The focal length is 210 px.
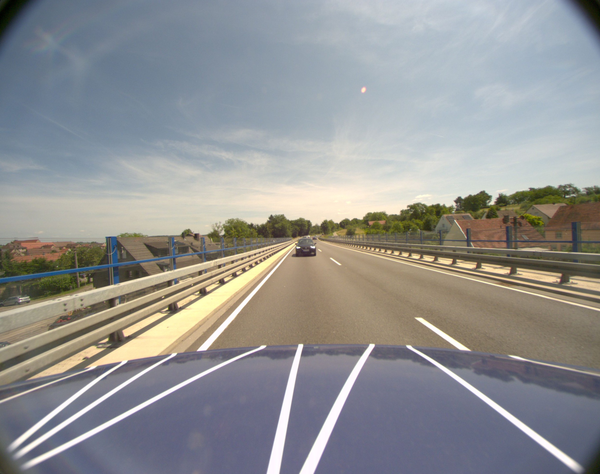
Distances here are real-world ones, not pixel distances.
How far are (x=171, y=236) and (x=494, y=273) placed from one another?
4502 centimetres

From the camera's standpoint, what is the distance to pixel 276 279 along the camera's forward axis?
8734 millimetres

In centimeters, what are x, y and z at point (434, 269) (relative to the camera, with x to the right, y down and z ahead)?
(617, 140, 976)

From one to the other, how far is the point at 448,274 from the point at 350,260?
21.2 ft

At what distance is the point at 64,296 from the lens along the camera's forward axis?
137 ft

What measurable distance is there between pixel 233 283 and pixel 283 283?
6.01 ft

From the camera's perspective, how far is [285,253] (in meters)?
22.9

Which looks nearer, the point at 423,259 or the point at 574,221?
the point at 423,259

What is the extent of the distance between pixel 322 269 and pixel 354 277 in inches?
113

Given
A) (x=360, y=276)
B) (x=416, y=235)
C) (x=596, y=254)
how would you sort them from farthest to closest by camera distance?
(x=416, y=235) > (x=596, y=254) > (x=360, y=276)

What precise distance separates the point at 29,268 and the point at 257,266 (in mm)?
64919

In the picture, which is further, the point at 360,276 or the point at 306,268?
the point at 306,268

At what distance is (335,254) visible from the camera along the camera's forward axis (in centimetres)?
1979

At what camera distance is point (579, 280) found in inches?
198

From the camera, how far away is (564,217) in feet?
151

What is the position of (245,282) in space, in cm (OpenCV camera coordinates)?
(-208, 161, 786)

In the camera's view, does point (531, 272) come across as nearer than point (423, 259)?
Yes

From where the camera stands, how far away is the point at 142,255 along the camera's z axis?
102 ft

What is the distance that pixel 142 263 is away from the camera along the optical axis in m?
29.9

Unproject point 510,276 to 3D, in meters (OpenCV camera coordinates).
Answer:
(6.87, 1.23, 6.90)

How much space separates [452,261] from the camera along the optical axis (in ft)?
30.3

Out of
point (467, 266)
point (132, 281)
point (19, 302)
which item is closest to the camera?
point (467, 266)

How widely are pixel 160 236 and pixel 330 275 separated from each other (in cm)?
3864
